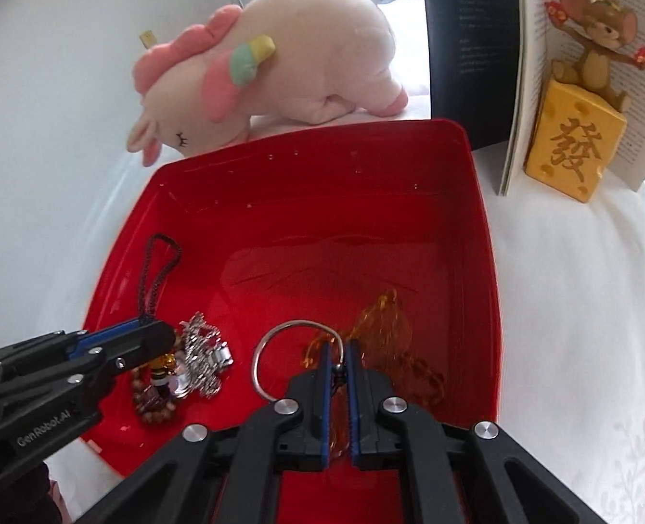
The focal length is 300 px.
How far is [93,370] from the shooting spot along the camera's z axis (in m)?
0.084

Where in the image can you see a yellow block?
(579,138)

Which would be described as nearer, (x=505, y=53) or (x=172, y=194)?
(x=505, y=53)

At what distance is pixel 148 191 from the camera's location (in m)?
0.223

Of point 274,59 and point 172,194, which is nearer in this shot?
point 274,59

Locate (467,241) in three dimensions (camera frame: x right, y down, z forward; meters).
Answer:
(0.078, -0.012, 0.145)

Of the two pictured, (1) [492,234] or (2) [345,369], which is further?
(1) [492,234]

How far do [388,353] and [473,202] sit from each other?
8.9cm

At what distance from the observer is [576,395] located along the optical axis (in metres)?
0.109

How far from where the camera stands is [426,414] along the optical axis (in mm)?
71

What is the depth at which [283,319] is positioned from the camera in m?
0.195

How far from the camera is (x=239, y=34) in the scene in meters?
0.205

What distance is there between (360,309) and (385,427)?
113 millimetres

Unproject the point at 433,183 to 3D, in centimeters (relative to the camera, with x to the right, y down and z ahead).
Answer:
(7.9, -5.7, 19.6)

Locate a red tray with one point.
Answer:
(483,244)

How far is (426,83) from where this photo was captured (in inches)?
11.55

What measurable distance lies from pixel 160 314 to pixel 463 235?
0.245 metres

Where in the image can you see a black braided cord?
(155,263)

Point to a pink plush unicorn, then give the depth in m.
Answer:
[271,66], 0.215 m

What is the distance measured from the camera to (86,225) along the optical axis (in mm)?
397

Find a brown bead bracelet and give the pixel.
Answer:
(150, 402)

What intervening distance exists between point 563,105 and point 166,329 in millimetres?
291

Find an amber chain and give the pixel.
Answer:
(386, 325)
